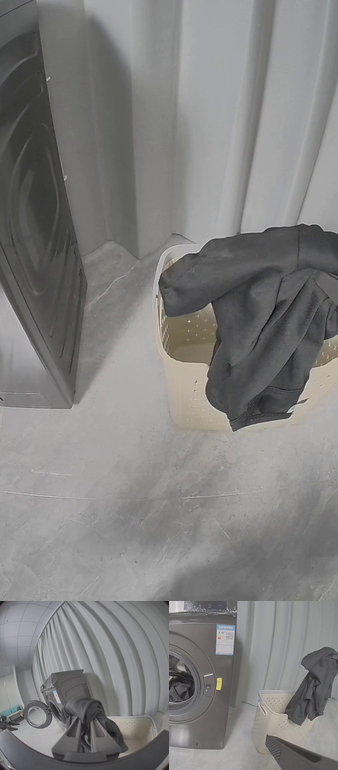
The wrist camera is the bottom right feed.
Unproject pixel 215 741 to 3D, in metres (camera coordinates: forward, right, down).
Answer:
(0.587, -0.201, 0.334)

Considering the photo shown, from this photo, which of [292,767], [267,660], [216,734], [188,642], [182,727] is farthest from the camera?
[267,660]

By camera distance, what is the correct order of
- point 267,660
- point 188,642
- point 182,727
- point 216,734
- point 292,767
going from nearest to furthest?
1. point 292,767
2. point 188,642
3. point 182,727
4. point 216,734
5. point 267,660

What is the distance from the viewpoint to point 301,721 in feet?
1.651

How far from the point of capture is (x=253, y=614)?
89.4cm

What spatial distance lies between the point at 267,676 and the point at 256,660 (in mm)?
217

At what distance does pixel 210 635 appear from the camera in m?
0.348

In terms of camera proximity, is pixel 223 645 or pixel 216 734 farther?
pixel 216 734

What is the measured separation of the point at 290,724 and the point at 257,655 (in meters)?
0.647

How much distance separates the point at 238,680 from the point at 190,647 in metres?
0.661

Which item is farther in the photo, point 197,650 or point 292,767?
point 197,650

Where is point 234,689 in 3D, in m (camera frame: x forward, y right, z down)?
(1.040, -0.178, 0.036)

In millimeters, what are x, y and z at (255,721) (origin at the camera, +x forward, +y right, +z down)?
(779, 23, 251)

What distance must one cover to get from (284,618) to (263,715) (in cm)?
84.2

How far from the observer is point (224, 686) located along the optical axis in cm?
45.1

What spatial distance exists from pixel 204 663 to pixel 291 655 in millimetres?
979

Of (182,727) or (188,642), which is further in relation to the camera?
(182,727)

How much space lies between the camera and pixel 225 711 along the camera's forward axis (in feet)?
1.667

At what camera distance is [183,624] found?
0.977ft

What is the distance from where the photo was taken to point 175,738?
0.499 meters

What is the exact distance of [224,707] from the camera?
0.498 meters

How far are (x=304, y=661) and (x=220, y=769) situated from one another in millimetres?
668

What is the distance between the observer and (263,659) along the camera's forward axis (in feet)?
3.336
